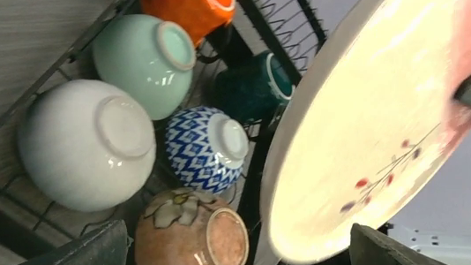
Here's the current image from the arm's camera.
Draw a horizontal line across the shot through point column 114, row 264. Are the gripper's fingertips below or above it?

Above

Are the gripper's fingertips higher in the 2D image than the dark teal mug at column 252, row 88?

Nope

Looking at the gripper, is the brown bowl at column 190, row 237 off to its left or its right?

left

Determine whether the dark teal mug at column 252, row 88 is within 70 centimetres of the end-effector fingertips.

Yep

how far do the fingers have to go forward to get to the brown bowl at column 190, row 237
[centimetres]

10.4

